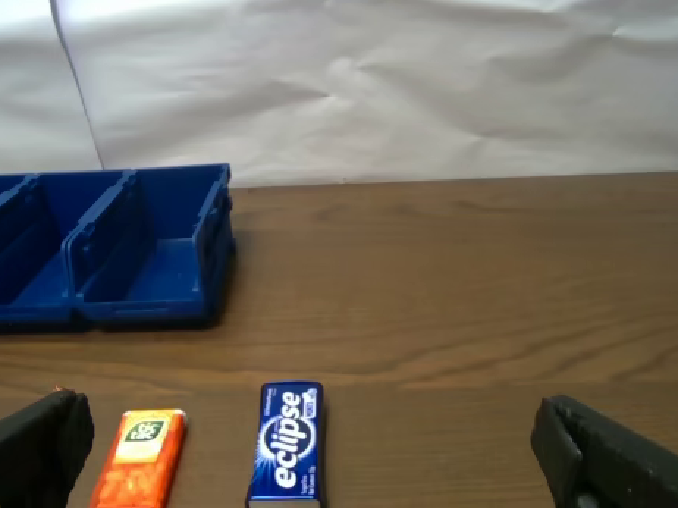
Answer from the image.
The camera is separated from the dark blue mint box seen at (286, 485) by two hundred forty-two millimetres.
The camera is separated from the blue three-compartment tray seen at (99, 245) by three hundred eighty-eight millimetres.
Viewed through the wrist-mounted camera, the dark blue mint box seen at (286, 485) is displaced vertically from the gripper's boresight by one hundred forty-six millimetres down.
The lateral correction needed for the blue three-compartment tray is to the left.
